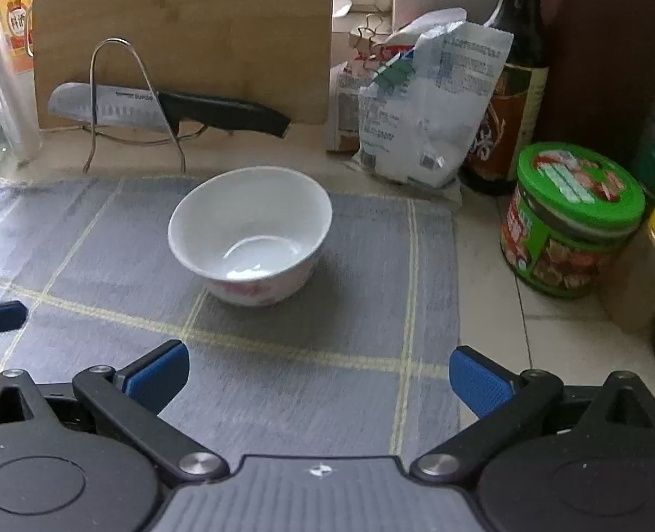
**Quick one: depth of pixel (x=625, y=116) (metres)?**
It's 0.264 m away.

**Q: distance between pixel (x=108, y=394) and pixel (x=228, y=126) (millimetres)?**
My estimate is 300 mm.

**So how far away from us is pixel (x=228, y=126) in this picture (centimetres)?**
Around 33.4 cm.

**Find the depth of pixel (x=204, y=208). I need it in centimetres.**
The depth is 28.4 cm.

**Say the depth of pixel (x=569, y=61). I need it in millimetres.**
Roughly 250 mm from the viewpoint.

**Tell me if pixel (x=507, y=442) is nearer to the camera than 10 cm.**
yep

